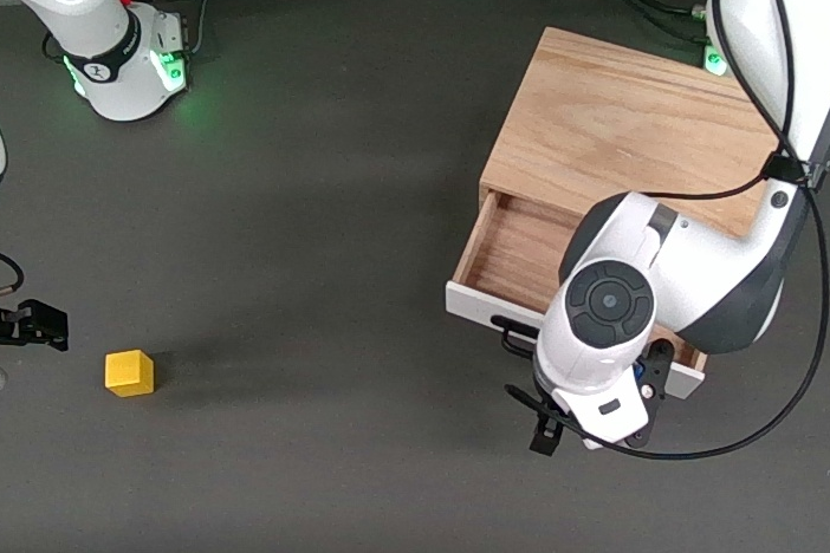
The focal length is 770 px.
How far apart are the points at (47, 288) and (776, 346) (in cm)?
106.9
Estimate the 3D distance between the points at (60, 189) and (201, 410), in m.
0.451
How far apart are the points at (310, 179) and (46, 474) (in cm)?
57.5
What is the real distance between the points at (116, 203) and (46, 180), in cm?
12.8
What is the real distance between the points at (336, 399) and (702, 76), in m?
0.651
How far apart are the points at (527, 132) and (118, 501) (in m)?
0.728
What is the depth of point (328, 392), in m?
1.091
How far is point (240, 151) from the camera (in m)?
1.238
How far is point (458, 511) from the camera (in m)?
1.028
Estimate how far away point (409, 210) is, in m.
1.189
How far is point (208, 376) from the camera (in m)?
1.107
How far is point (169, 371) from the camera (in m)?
1.110
